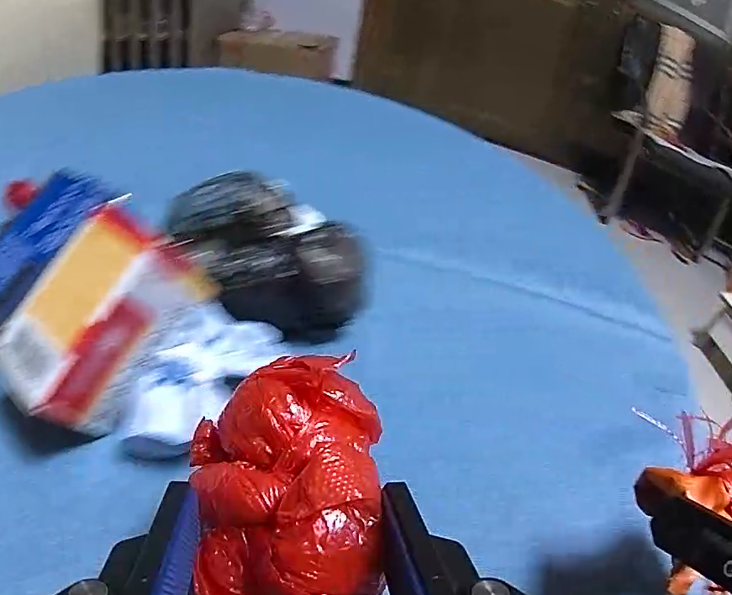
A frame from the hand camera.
Q1. Please report the distance between the lens and the red bag at (292, 511).
A: 10 cm
B: 21 cm
A1. A

Q2. Can you measure the blue table at (494, 326) to the red bag at (292, 511)?
A: 123 cm
B: 72 cm
C: 24 cm
D: 42 cm
A2. C

Q3. What's the range from the camera to the blue table at (494, 326)?
A: 21 cm
B: 32 cm
C: 48 cm
A3. B

